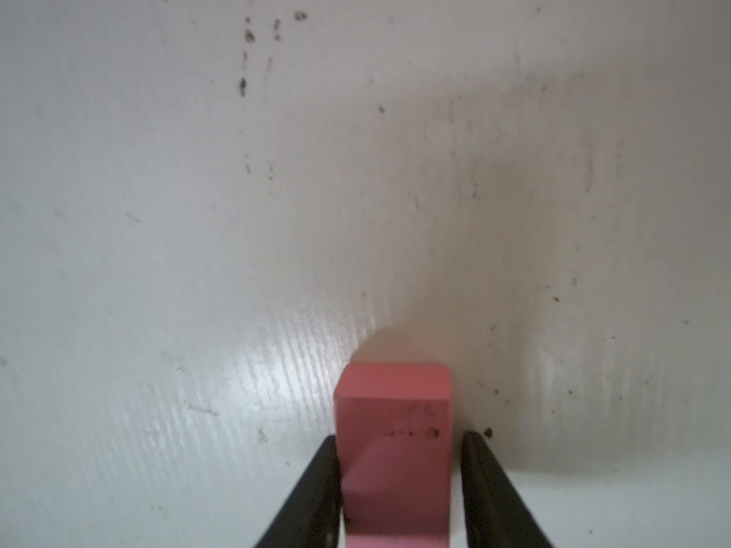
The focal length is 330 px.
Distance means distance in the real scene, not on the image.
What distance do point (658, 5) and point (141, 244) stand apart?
0.14 m

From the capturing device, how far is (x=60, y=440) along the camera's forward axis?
124mm

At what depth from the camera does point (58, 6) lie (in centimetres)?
9.1

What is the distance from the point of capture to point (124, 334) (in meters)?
0.11

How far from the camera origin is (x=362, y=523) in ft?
0.28

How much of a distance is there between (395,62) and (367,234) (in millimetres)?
41

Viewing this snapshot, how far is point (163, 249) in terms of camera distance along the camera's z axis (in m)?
0.10

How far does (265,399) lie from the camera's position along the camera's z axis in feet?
0.36

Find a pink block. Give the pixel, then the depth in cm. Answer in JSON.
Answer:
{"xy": [391, 387], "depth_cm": 8.2}

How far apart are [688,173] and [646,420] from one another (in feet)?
0.22

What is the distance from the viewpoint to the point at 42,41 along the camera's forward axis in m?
0.09

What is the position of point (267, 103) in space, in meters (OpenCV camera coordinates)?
(-0.025, -0.042, 0.088)

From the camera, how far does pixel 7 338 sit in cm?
11.7

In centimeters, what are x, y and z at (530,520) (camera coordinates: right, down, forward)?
(3.3, 4.6, 6.4)

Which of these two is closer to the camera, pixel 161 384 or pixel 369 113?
pixel 369 113

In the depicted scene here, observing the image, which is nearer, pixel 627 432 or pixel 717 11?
pixel 717 11

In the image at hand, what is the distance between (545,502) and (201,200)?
138 mm

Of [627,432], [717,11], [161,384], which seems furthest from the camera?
[161,384]
